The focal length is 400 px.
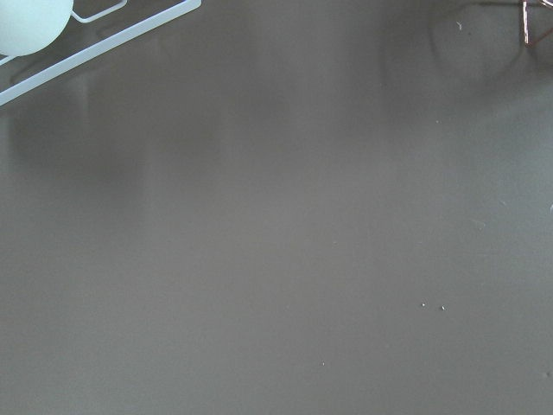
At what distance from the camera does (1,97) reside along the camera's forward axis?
0.34m

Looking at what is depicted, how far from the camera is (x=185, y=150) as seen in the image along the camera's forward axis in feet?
1.13

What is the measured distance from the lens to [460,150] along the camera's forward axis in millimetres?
344

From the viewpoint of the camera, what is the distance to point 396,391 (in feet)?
1.09

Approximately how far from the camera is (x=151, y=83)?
13.72 inches

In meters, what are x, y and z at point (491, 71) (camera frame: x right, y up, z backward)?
(0.186, 0.120, -0.348)

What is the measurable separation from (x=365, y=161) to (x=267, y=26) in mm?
145

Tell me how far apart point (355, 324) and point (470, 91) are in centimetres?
22.3

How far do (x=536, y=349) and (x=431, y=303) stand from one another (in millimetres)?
95

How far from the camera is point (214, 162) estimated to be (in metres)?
0.34

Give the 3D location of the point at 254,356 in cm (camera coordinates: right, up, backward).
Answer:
(-1.9, -12.2, -33.4)

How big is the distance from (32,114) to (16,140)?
26 millimetres

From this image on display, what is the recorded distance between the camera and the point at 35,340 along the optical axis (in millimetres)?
336

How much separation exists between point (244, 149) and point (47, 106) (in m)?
0.17

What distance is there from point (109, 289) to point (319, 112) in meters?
0.23

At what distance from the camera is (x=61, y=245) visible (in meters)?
0.34

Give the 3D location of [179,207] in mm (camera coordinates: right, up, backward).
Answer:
(-83, 2, -342)

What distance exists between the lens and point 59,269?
0.34 meters
